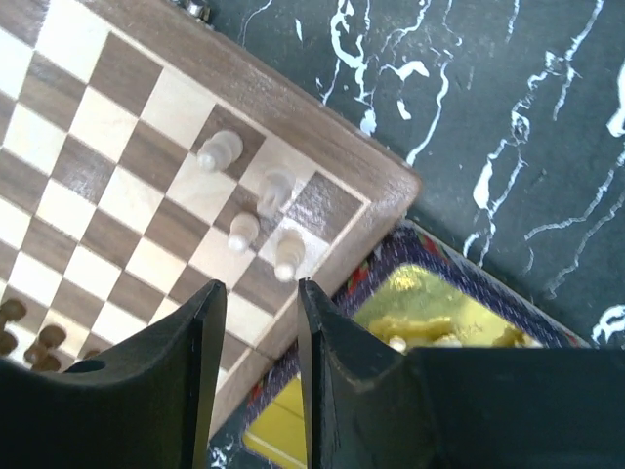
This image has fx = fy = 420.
The distance between the lens and the spot at 478,235 is 259 mm.
Measured from the camera, the spot at 75,249 is 247 mm away.
The camera sees the spot at 125,378 at a depth of 61 mm.
The spot at 51,123 sits 218 mm from the camera.
